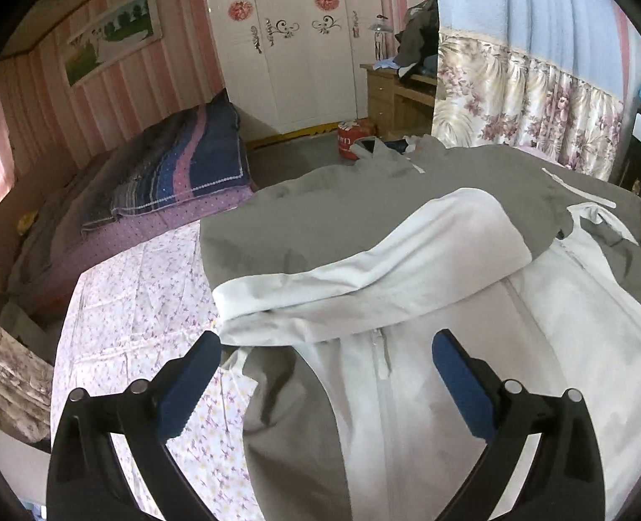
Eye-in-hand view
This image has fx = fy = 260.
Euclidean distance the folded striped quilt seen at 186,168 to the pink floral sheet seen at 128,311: 937 millimetres.
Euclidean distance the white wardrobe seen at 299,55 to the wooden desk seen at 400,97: 1065 millimetres.
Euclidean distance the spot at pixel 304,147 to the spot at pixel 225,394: 2253 millimetres.
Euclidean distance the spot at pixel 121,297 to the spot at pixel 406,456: 353 millimetres.
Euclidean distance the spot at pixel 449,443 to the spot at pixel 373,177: 284 millimetres.
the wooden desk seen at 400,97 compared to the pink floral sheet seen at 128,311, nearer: The pink floral sheet.
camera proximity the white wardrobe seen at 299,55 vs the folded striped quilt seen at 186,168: The folded striped quilt.
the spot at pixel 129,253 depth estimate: 319 millimetres.
